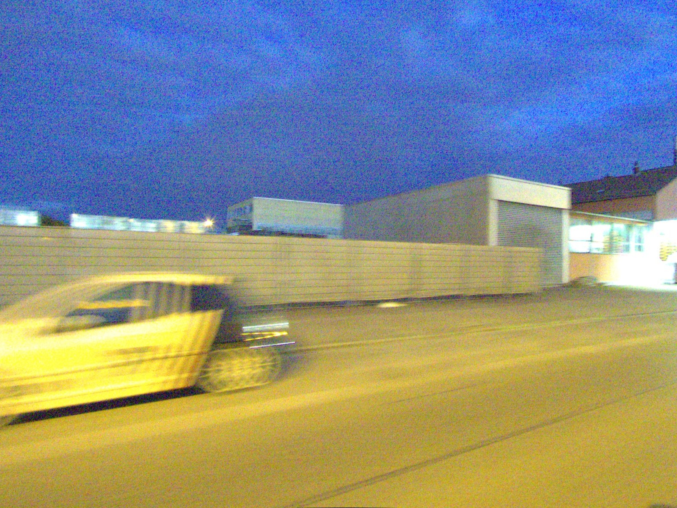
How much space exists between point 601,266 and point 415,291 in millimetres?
18301

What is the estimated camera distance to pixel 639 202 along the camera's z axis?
39525 mm

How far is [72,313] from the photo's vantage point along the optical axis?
4230 millimetres

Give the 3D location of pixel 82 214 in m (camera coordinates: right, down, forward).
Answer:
(-27.93, -4.14, 46.40)

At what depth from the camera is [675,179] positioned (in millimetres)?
40380

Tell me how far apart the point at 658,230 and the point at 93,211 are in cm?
5257

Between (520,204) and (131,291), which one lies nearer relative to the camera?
(131,291)

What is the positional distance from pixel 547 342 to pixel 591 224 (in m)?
21.3

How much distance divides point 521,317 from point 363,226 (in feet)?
66.3

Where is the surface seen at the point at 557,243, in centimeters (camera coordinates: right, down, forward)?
(1270, -59, 2385)

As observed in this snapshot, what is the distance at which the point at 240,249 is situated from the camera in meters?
11.5

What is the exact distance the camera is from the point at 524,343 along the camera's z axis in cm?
802

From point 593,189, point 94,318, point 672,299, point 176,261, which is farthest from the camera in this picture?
point 593,189

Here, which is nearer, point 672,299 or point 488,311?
point 488,311

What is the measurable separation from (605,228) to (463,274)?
1705 centimetres

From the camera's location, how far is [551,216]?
77.7 ft

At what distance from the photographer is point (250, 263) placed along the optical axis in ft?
38.2

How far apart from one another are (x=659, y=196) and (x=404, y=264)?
37.5m

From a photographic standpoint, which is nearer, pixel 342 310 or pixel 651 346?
pixel 651 346

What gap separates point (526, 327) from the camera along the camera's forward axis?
34.1 ft

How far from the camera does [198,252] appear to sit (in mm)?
10946

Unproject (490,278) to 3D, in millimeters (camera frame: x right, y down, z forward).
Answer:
(6128, 959, 16614)

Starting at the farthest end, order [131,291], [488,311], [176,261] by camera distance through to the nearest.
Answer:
[488,311], [176,261], [131,291]
